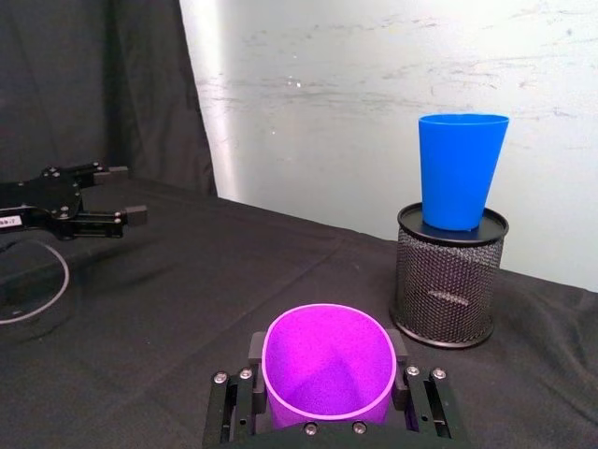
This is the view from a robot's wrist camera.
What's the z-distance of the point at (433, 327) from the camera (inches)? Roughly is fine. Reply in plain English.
It's roughly 12 inches from the lens.

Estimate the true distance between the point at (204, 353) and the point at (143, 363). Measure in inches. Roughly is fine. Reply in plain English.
~2 inches

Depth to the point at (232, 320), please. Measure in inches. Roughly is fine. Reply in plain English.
Roughly 14 inches.

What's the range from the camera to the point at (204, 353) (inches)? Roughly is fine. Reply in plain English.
It's about 12 inches away.

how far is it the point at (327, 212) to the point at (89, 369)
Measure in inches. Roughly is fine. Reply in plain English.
They're about 27 inches apart.

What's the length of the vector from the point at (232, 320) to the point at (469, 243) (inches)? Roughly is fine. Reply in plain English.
Best guess: 9 inches.

